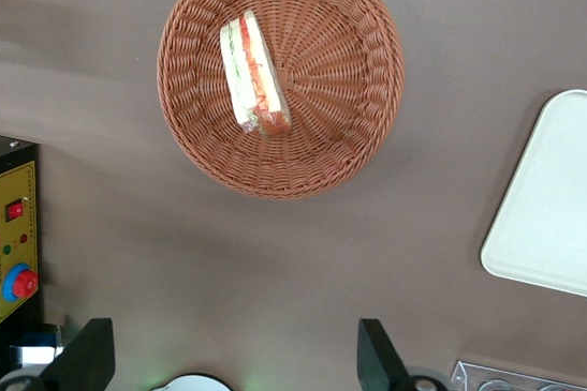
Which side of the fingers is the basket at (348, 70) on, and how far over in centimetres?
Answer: Right 11.1 cm
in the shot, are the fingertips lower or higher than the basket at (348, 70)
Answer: Lower
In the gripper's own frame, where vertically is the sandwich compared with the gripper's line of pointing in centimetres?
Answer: Up 12.5 cm
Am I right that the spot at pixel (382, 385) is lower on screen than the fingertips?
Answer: Yes
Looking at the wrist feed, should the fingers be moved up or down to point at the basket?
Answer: Up
